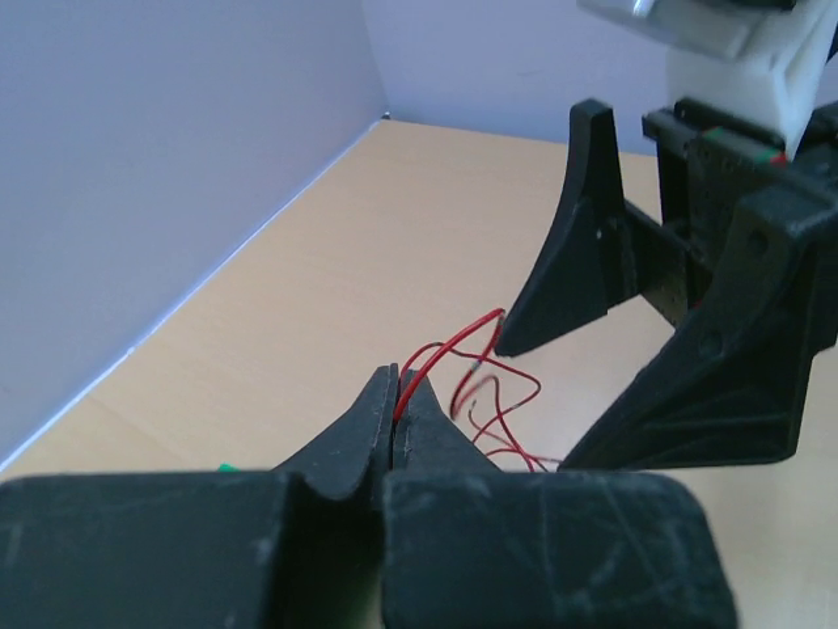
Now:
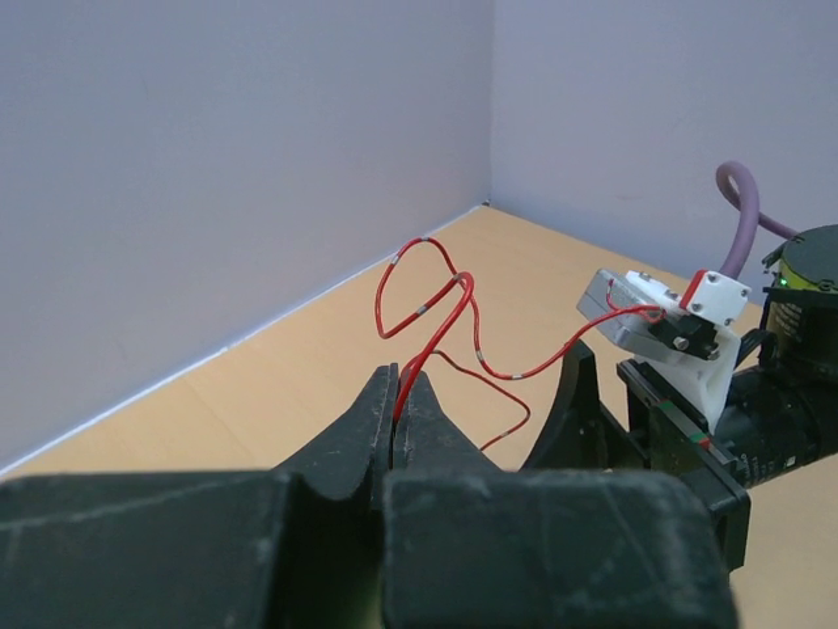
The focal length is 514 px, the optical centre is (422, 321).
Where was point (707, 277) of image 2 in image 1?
moved
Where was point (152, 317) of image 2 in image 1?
[27, 339]
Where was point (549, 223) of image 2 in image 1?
[457, 122]
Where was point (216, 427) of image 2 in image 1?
[138, 440]
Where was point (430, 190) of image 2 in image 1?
[317, 116]
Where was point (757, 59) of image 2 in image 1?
out of view
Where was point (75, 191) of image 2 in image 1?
out of view
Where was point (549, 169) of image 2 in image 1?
[442, 61]
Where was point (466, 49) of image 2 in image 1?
out of view
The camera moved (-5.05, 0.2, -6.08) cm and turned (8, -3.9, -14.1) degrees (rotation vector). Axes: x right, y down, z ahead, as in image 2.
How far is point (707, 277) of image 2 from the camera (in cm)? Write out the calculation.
Same point in image 1: it moved, so can't triangulate
Depth by eye: about 21.3 cm
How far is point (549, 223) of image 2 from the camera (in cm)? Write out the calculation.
Same point in image 1: (457, 122)
Lens distortion: small
Without the rotation = (457, 122) rotated by (-8, 3.9, 14.1) degrees = (527, 217)
Shift in x = 527 - 549 = -22 px
Pixels from centre = 527 - 422 = 105 px
Depth = (focal length * move right - pixels from centre * move ahead) / shift = (514 * (-5.05) - 105 * (-6.08)) / (-22) = (-2595.7 - (-638.4)) / (-22) = -1957.3 / (-22) = 89.0 cm
